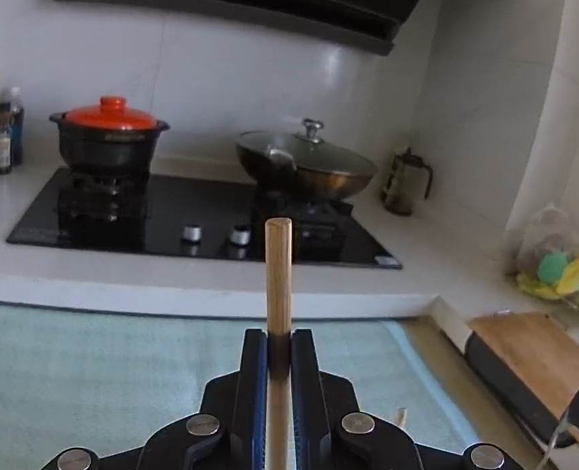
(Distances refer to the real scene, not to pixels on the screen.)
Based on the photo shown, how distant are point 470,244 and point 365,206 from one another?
12.65 inches

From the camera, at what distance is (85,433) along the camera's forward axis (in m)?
0.386

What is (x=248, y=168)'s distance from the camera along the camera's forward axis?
0.852m

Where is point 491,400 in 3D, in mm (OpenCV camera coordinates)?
(332, 268, 587)

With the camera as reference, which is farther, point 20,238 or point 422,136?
point 422,136

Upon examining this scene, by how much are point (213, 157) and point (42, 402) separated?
83.0 cm

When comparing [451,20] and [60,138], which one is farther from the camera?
[451,20]

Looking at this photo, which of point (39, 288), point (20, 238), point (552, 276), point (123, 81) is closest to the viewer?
point (39, 288)

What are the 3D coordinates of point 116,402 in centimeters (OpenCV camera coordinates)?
(-20.5, 20.0, 44.0)

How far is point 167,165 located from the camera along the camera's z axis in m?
1.074

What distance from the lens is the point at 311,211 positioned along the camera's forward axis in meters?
0.884

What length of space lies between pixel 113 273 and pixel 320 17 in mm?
781

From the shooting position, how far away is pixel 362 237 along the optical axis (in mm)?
935

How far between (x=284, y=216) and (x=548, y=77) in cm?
67.6

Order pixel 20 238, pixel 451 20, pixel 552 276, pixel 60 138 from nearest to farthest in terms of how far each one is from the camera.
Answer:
1. pixel 20 238
2. pixel 60 138
3. pixel 552 276
4. pixel 451 20

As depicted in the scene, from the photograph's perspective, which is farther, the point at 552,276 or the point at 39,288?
the point at 552,276

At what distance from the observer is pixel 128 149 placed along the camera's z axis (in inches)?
28.89

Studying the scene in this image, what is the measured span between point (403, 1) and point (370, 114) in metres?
0.367

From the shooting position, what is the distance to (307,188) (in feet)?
2.652

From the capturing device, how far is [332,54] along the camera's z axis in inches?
42.65

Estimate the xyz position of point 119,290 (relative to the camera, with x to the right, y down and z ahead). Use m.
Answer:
(-0.246, 0.081, 0.569)

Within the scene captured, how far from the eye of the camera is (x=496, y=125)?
0.903m

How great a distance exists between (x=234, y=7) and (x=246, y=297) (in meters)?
0.681
